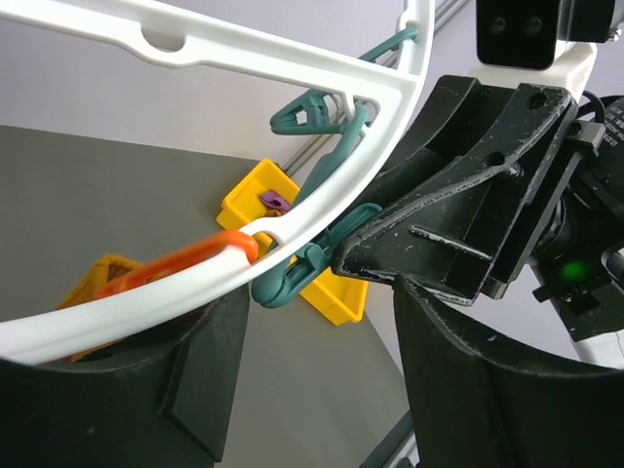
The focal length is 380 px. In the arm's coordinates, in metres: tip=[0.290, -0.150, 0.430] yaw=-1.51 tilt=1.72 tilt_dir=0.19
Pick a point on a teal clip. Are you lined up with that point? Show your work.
Teal clip: at (276, 288)
Going straight down, the gripper lands at: (319, 283)
Offset right in the image ≈ -0.018 m
Offset up in the image ≈ -0.012 m
Image right, in the arm's axes = (cos(yaw), sin(yaw)) = (cos(-1.51), sin(-1.51)) = (0.061, -0.998)
Image up, in the arm's axes = (-sin(yaw), cos(yaw)) = (0.998, 0.061)
Move = offset right × image right + offset up × image up = -0.018 × (0.061, -0.998) + (-0.012) × (0.998, 0.061) = (-0.013, 0.017) m
Target = tip + move = (0.290, -0.150) + (-0.013, 0.017) = (0.277, -0.133) m
Length of the move = √((-0.013)² + 0.017²) = 0.021 m
Lined up (within 0.02 m)? 0.021 ≥ 0.02, so no
